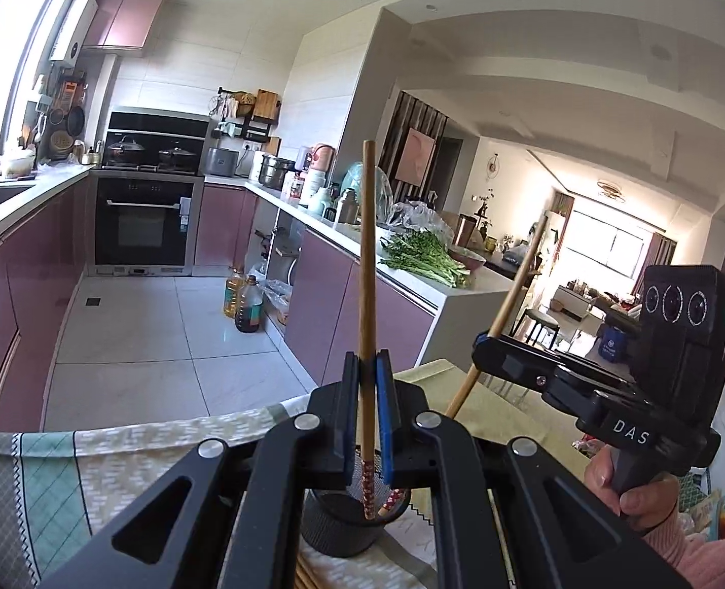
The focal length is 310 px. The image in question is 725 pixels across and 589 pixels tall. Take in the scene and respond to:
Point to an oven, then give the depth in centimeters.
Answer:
(144, 221), 178.8 centimeters

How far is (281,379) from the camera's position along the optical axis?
1.535 metres

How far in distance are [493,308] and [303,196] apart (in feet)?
4.289

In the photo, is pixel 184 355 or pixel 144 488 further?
pixel 184 355

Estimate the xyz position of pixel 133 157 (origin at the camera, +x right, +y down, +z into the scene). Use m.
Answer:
(-1.671, -0.969, 1.651)

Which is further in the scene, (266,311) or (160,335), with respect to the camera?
(266,311)

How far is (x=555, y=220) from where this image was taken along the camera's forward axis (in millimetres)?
6003

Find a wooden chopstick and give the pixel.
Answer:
[366,277]

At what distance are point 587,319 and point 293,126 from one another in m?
4.997

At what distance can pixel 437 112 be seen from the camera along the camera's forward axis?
3545 millimetres

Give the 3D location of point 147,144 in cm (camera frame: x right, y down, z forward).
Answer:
(-163.1, -110.7, 173.5)

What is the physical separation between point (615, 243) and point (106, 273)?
25.790 feet

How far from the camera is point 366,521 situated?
0.639ft

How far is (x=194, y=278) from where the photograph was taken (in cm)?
219.4

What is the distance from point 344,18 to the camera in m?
1.672

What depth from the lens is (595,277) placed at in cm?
514.3

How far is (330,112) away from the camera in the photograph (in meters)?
1.804

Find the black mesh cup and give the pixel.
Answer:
[342, 528]

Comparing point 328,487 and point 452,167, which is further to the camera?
point 452,167

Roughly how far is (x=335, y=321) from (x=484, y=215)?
4459mm
